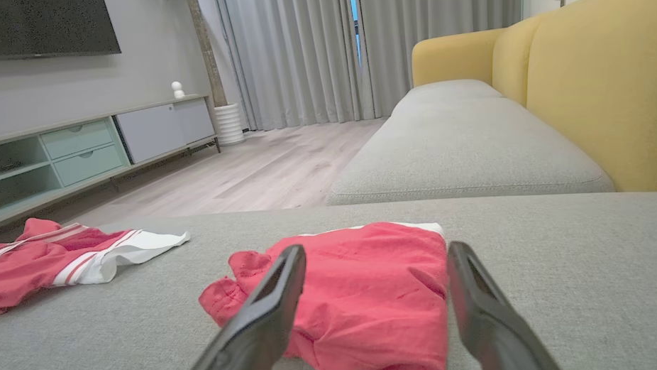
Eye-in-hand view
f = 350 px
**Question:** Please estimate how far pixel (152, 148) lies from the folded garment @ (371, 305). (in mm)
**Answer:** 2702

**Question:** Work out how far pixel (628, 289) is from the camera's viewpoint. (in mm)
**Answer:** 233

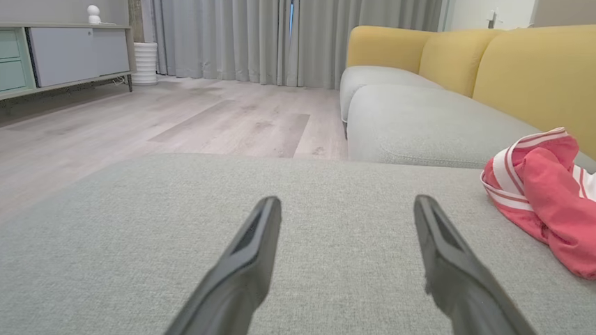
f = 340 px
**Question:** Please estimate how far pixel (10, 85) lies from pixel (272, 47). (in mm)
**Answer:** 2380

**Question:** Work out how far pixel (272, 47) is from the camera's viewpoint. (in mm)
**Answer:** 3755

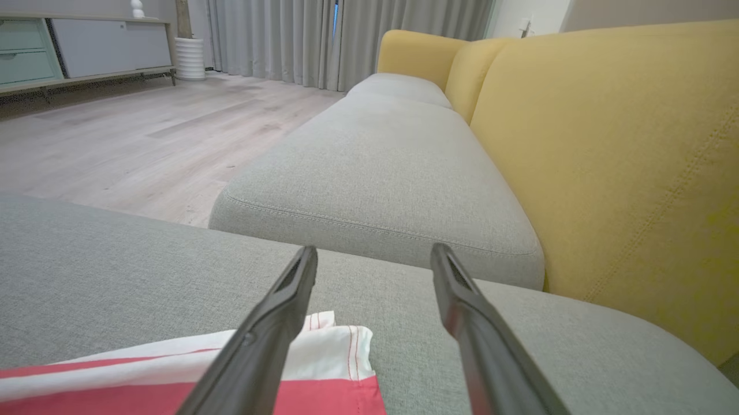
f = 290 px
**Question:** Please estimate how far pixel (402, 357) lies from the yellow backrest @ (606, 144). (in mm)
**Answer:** 439

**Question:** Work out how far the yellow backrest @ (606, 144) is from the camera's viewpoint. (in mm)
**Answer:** 405

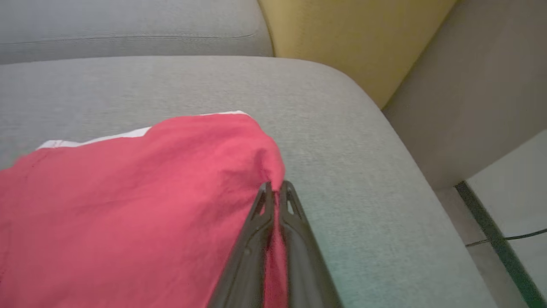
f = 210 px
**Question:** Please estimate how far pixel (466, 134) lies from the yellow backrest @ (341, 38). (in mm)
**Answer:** 328

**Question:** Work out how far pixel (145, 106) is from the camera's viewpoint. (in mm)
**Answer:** 213

